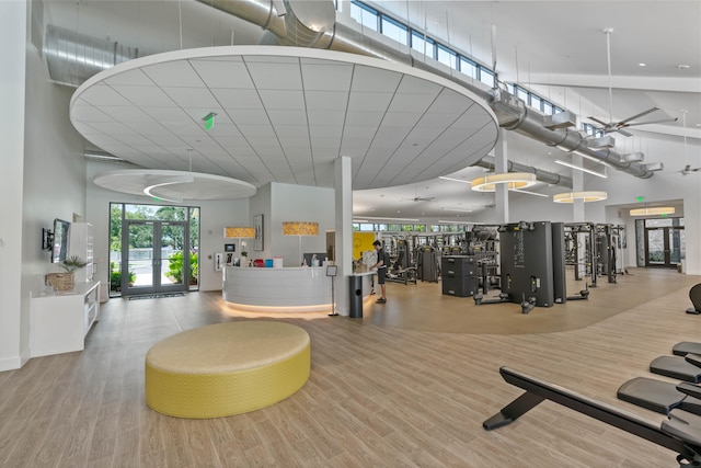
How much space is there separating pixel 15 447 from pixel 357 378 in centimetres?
280

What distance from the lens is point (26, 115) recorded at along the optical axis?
4207mm

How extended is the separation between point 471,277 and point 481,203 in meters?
13.0

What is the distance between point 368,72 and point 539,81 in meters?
6.83

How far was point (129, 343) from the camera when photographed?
500 centimetres

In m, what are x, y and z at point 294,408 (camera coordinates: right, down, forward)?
(-0.51, 1.58, 2.86)

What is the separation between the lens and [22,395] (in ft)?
10.6

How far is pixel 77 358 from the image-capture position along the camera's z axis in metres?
4.32

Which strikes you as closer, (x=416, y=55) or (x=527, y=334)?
(x=527, y=334)

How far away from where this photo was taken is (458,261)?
29.1 ft

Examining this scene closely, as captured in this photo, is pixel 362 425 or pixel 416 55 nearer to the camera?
pixel 362 425

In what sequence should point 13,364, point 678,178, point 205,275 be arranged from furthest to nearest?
point 678,178, point 205,275, point 13,364

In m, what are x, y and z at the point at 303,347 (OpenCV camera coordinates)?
(-0.49, 1.20, 3.34)

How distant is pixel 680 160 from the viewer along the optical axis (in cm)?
1355

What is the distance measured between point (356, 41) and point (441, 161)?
3311 mm

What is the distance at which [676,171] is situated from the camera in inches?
523

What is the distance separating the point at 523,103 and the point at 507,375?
6.97 meters

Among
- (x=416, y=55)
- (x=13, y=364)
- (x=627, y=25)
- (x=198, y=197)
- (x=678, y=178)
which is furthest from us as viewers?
(x=678, y=178)

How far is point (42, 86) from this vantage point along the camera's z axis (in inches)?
188

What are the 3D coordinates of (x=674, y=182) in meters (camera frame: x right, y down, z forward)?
(14.31, -2.28, 13.96)

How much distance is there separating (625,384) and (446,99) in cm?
362

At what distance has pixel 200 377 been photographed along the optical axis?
2.70 m

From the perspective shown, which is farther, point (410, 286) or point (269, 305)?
point (410, 286)
